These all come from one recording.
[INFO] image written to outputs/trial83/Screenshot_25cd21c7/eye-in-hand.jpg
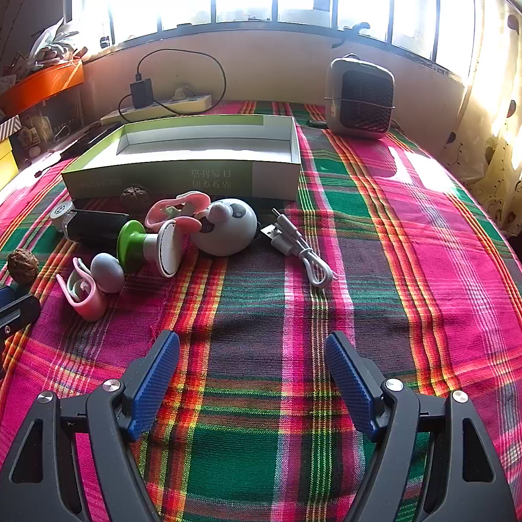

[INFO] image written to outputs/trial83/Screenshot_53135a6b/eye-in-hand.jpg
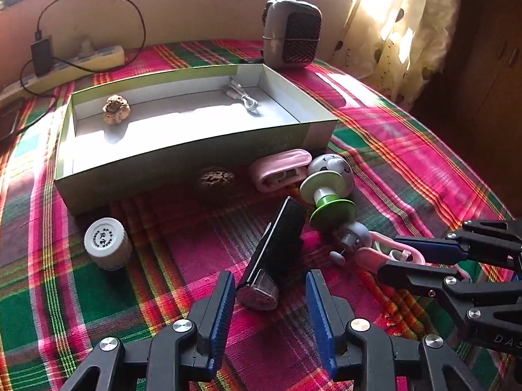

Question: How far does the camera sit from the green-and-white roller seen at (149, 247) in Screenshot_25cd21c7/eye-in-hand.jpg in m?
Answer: 0.13 m.

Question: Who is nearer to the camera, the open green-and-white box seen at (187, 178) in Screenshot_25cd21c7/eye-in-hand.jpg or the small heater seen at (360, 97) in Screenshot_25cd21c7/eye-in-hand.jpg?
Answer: The open green-and-white box.

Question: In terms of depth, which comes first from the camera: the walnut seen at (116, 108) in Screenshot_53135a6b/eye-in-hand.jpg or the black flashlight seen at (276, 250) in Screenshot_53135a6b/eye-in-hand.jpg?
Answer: The black flashlight.

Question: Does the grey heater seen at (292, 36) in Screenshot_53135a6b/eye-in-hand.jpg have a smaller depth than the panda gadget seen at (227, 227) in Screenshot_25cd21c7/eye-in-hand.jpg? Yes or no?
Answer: No.

